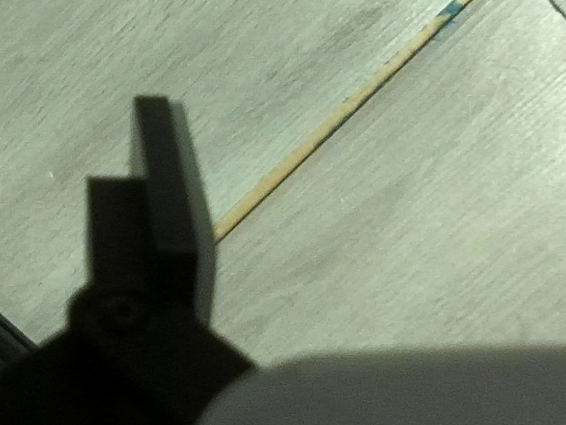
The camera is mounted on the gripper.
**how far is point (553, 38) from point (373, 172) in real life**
Roughly 103 mm in a straight line.

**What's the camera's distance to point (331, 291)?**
I'd say 499 mm.

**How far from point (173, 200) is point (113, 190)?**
Best guess: 17 mm.

